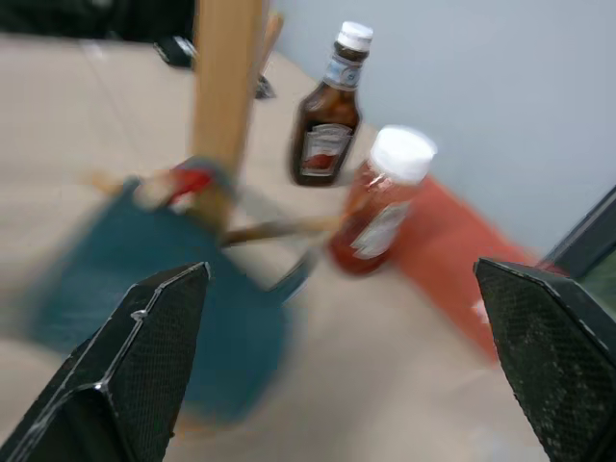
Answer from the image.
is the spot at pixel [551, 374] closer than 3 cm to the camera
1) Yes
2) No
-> 2) No
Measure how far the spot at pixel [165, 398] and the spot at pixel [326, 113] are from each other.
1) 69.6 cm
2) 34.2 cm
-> 2) 34.2 cm
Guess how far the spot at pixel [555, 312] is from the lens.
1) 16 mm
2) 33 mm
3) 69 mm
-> 3) 69 mm
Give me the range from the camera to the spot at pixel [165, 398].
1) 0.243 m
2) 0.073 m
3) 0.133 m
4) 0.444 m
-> 2) 0.073 m
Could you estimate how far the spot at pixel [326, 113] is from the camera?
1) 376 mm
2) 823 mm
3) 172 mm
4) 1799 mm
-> 1) 376 mm
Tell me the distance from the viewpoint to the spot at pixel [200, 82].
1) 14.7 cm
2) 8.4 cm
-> 1) 14.7 cm
